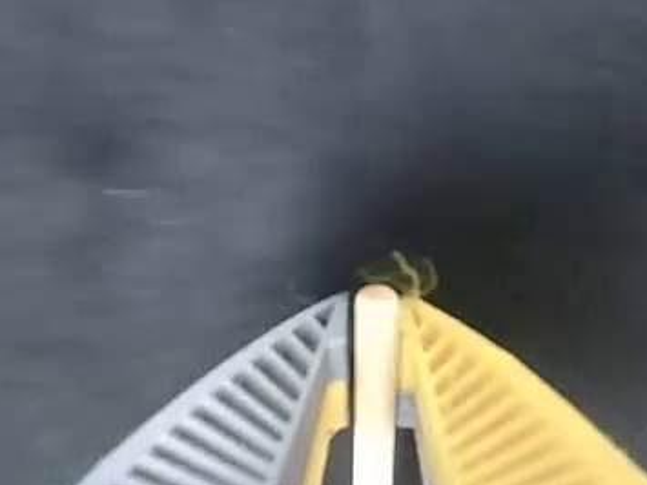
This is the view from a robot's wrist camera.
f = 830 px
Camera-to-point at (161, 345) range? About 135 mm from the camera.
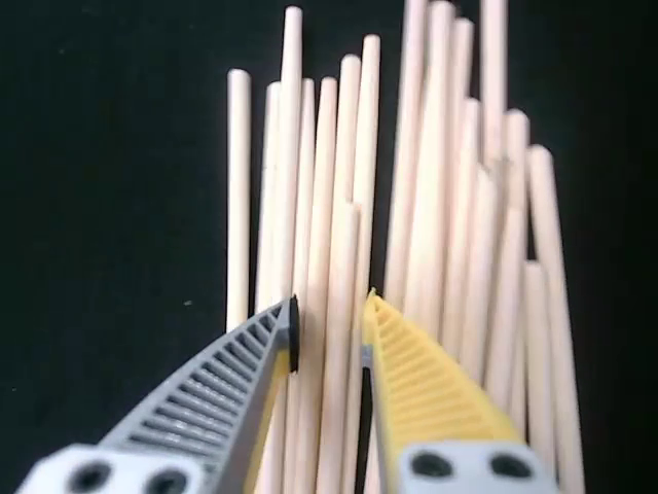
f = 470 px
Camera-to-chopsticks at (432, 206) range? About 130 mm from the camera.
